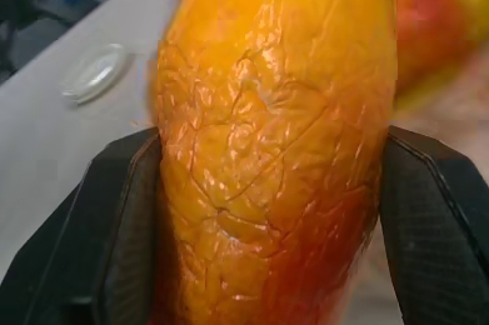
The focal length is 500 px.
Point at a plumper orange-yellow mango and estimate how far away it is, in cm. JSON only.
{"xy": [275, 88], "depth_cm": 7.6}
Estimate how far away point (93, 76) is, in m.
0.556
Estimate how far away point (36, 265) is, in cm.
6.1
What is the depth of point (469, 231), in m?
0.062
